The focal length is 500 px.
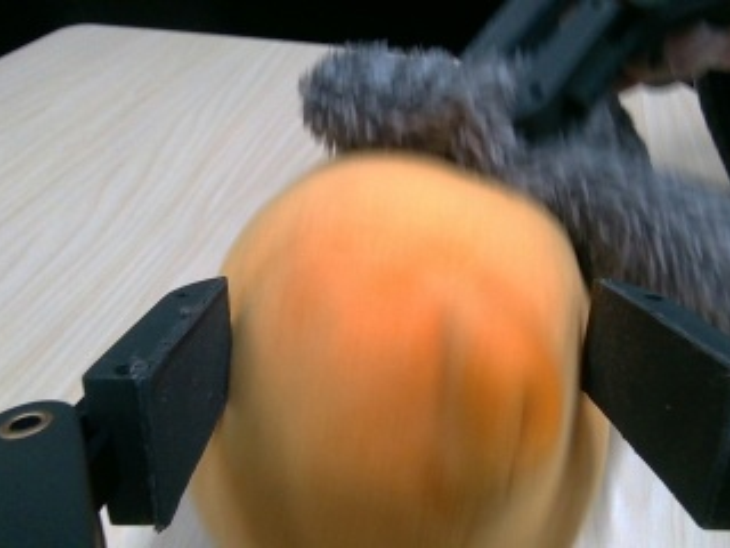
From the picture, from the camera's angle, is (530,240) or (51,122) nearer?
(530,240)

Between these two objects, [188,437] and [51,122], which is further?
[51,122]

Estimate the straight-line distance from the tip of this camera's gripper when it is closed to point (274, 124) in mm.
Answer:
277

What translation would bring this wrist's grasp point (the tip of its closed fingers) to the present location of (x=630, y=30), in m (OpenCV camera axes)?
(0.053, -0.065, 0.002)

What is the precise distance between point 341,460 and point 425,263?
0.04m

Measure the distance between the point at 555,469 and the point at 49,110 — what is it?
0.43m

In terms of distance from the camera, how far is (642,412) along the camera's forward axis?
8.0 cm

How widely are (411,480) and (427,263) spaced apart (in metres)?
0.04

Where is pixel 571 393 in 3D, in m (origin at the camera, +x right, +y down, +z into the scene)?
(0.038, 0.022, 0.091)

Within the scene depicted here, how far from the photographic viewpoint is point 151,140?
0.34 m

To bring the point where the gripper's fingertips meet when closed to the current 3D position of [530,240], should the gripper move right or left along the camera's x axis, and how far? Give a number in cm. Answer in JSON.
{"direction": "right", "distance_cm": 2.7}

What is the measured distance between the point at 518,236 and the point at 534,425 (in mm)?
40

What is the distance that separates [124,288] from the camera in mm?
242

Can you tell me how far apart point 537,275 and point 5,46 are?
151.3 cm

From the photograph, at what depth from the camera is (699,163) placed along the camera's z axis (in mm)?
309

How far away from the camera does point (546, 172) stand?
0.11 m

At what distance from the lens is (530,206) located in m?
0.12

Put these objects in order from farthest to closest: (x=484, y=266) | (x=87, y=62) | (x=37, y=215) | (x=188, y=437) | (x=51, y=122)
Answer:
(x=87, y=62) > (x=51, y=122) > (x=37, y=215) > (x=484, y=266) > (x=188, y=437)

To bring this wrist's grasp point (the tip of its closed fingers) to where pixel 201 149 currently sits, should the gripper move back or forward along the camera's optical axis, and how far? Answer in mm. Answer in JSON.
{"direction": "forward", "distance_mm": 219}

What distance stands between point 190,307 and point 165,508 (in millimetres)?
31

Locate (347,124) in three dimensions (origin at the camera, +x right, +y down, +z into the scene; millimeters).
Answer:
(-4, -34, 112)

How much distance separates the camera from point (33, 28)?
1.14 m

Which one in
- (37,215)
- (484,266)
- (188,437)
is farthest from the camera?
(37,215)

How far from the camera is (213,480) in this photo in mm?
97

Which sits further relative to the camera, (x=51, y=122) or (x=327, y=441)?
(x=51, y=122)

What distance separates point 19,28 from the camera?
1.15m

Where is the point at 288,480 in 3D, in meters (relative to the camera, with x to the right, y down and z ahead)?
(-0.013, 0.036, 0.087)
